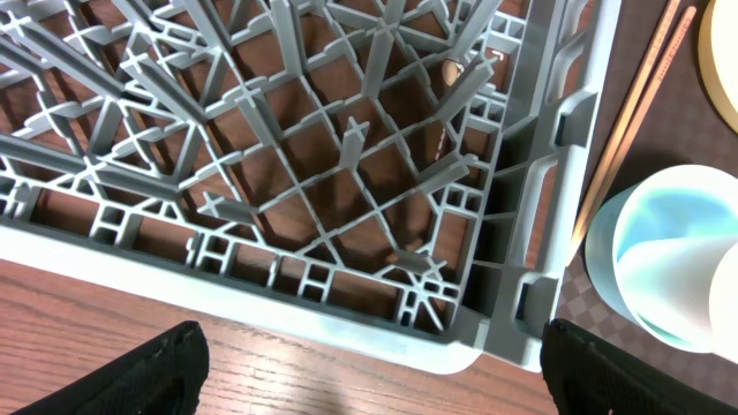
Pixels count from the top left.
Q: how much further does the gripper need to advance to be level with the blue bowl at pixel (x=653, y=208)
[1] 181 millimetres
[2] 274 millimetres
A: [1]
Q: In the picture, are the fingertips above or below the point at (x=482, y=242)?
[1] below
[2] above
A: [1]
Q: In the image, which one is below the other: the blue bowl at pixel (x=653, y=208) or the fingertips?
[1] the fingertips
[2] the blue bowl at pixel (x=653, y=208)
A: [1]
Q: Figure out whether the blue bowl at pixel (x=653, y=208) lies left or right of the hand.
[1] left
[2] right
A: [2]
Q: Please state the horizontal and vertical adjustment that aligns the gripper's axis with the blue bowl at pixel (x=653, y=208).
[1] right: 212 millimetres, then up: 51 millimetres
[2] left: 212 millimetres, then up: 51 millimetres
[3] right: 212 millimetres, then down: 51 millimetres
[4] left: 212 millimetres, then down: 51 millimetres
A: [3]
